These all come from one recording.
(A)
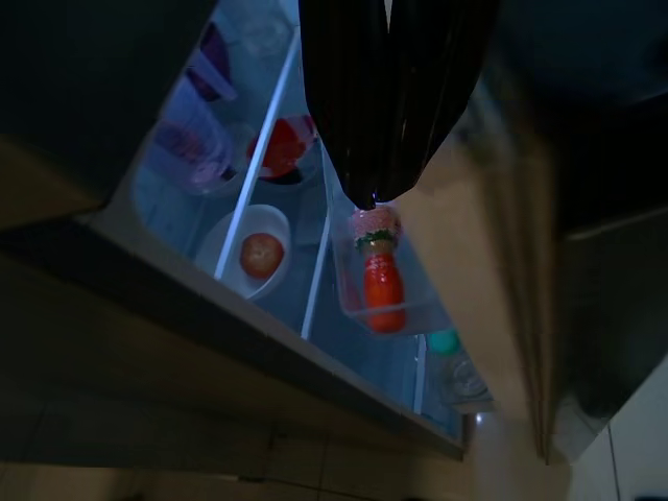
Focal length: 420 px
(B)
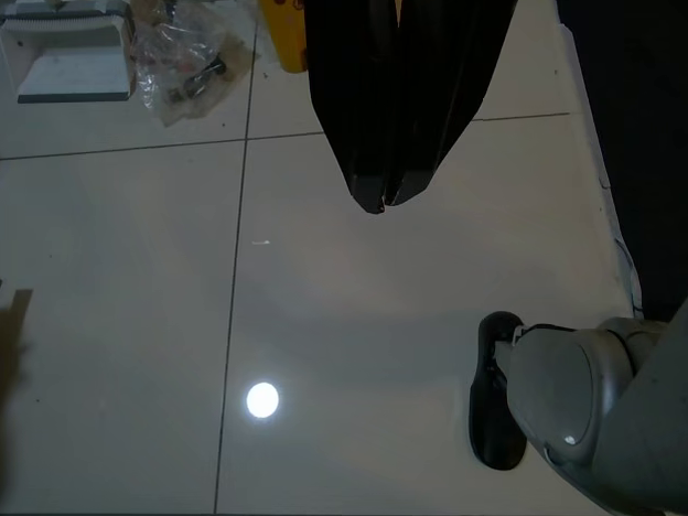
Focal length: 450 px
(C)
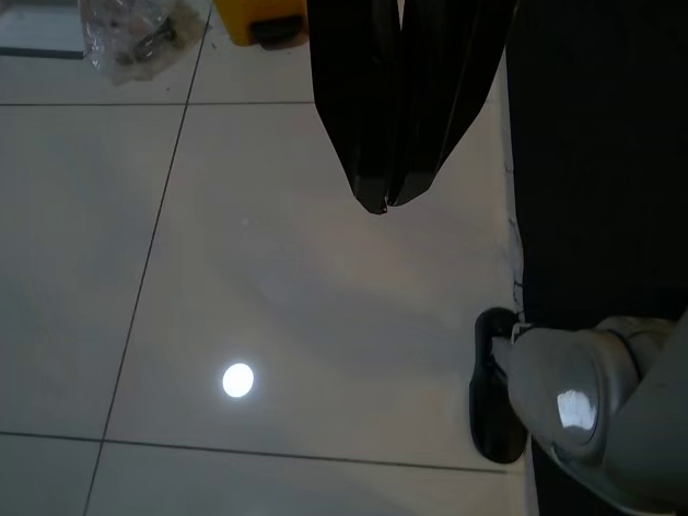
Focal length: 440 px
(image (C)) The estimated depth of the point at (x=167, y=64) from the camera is 77.7 centimetres.
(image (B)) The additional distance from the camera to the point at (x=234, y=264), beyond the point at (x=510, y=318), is 8.9 centimetres.
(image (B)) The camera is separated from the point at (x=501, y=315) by 57.1 centimetres.
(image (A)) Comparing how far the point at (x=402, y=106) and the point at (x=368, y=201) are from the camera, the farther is the point at (x=368, y=201).
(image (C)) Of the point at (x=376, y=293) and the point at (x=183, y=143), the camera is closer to the point at (x=376, y=293).
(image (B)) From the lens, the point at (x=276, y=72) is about 75.3 centimetres away.
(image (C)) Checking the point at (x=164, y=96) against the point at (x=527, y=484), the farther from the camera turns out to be the point at (x=164, y=96).
